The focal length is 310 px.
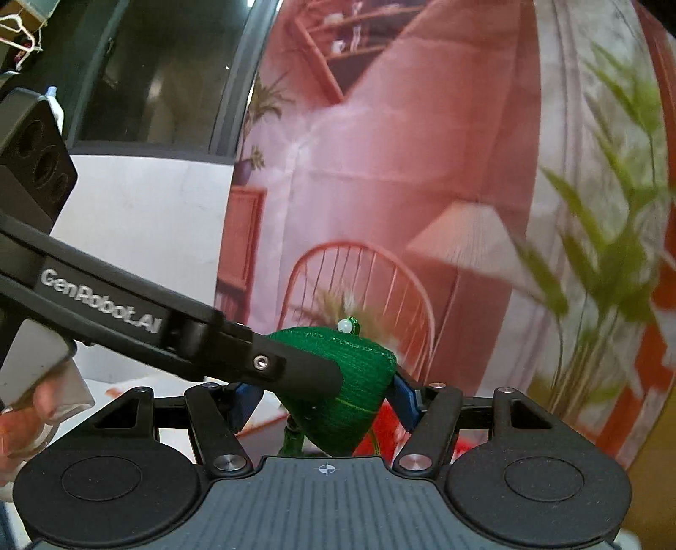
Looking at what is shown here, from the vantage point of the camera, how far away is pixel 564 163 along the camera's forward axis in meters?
0.40

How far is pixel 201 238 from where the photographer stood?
115.0 centimetres

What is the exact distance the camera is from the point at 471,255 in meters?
0.53

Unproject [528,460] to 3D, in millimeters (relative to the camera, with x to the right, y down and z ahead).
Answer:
(44, 35, 49)

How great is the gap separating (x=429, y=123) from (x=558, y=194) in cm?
29.3

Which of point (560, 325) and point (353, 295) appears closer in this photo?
point (560, 325)

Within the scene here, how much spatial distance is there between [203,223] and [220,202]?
10.5cm

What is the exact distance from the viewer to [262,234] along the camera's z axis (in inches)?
34.40

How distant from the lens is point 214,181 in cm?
111.1

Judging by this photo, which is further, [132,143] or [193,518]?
[132,143]

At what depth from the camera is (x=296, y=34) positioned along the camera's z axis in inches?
29.47

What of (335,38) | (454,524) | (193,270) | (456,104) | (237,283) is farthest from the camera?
(193,270)

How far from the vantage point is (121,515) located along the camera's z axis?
0.114 ft

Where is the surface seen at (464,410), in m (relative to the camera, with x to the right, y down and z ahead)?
(0.042, 0.034, 0.082)

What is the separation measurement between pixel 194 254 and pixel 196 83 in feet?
2.58

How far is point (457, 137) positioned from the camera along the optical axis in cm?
51.7

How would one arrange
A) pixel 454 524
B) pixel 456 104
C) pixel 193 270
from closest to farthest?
1. pixel 454 524
2. pixel 456 104
3. pixel 193 270

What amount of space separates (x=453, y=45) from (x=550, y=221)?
431 mm

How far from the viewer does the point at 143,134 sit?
108.7 centimetres

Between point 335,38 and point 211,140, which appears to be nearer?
point 335,38

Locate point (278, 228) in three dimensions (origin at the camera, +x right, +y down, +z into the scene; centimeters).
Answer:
(-11.7, -17.7, 83.4)

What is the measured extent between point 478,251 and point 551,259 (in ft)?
0.47

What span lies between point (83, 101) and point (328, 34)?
3.826ft
